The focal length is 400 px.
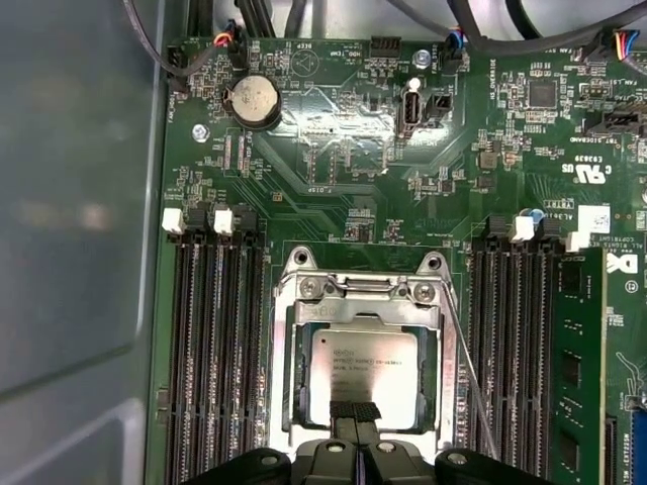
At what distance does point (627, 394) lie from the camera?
0.163 m

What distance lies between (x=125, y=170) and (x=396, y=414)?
14.2cm

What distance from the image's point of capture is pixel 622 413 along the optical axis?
6.41 inches

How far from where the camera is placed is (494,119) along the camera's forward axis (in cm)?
17.0

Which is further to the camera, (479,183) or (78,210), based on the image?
(479,183)

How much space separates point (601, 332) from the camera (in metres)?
0.133

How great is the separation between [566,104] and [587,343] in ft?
0.328

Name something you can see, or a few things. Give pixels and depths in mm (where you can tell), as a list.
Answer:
- thin wire locking lever (472, 377)
- grey case wall (71, 202): 121 mm
- cpu cover (359, 291): 162 mm
- coin battery (251, 101): 168 mm
- green card (578, 375): 143 mm

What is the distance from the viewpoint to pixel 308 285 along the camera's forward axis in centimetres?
16.4

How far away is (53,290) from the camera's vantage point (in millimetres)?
114

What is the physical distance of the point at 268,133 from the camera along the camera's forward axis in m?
0.173

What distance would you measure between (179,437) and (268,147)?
0.129 metres

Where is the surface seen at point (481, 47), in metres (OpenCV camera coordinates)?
(0.063, -0.080, 0.158)

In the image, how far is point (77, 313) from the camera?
0.125 metres

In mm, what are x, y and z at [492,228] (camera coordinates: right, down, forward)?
(64, -7, 150)

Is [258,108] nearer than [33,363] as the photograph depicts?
No

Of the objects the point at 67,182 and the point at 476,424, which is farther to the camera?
the point at 476,424

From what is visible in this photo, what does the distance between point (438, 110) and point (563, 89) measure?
56 mm
